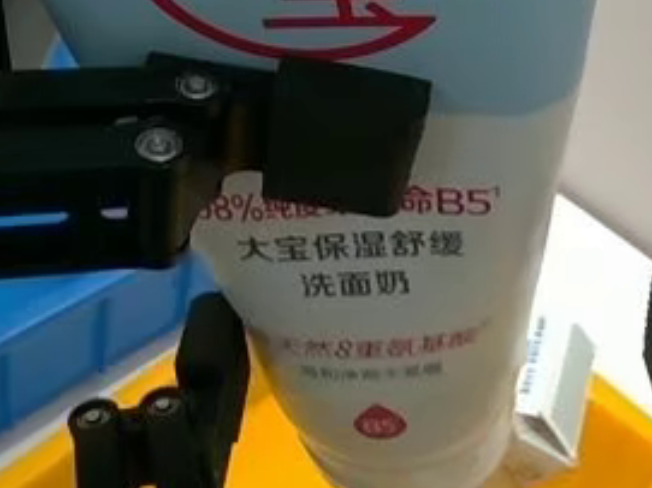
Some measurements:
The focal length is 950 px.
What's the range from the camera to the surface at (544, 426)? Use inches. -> Close to 13 in.
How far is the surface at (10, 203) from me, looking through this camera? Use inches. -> 4 in, roughly.
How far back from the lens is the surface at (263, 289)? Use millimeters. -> Approximately 149 mm.
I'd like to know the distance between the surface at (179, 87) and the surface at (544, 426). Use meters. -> It comes to 0.26 m.
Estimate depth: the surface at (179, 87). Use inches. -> Around 4 in.
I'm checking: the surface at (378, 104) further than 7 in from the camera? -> nope
